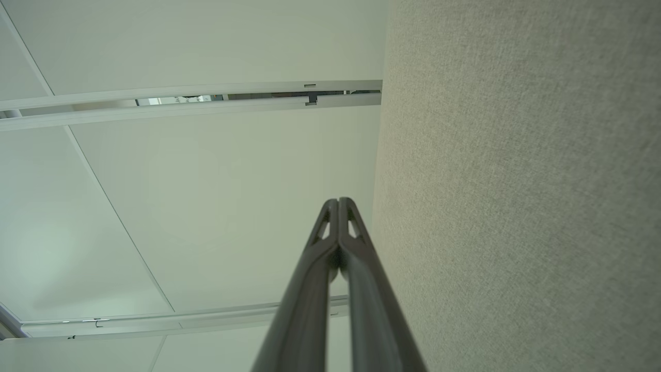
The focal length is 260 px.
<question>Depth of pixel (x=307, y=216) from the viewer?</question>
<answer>40.5 inches</answer>
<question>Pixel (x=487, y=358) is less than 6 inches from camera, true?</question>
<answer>no</answer>
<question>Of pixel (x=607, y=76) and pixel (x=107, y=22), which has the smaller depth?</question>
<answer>pixel (x=607, y=76)</answer>
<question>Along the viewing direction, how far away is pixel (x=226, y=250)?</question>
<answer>42.4 inches</answer>
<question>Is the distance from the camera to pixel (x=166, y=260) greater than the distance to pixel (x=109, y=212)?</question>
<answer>yes</answer>
